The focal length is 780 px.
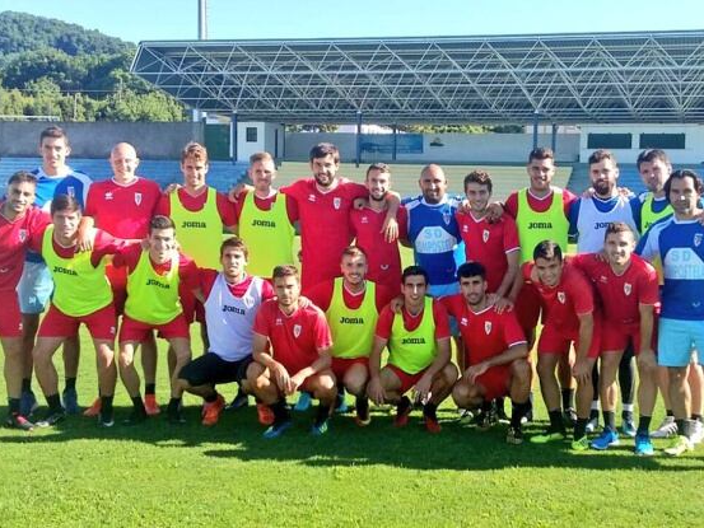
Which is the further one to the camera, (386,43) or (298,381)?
(386,43)

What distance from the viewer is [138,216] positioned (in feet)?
20.3

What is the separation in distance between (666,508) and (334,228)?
10.5ft

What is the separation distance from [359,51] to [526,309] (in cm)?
3169

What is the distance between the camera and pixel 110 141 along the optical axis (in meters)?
44.2

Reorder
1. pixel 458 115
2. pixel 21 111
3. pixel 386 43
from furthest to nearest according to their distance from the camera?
pixel 21 111 → pixel 458 115 → pixel 386 43

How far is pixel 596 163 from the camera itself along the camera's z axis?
5.63 metres

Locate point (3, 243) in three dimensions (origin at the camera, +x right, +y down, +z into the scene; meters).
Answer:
(-2.50, -0.15, 5.71)

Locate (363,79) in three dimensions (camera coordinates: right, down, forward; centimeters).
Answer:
(57, -902, 3819)

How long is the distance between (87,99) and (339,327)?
80.4m

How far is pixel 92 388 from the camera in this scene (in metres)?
6.73

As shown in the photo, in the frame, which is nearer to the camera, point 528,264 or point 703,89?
point 528,264

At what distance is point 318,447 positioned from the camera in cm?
512

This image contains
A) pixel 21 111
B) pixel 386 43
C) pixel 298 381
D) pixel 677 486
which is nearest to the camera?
pixel 677 486

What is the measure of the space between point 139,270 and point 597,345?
3.34 meters

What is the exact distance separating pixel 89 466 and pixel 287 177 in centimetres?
3566

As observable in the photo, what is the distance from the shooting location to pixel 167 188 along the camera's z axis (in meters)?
6.32

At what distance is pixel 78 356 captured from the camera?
626cm

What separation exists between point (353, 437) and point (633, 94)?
113ft

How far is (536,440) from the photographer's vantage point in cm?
527

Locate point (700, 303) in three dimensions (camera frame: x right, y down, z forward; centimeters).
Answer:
(225, 26, 498)

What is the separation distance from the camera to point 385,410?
6120 mm
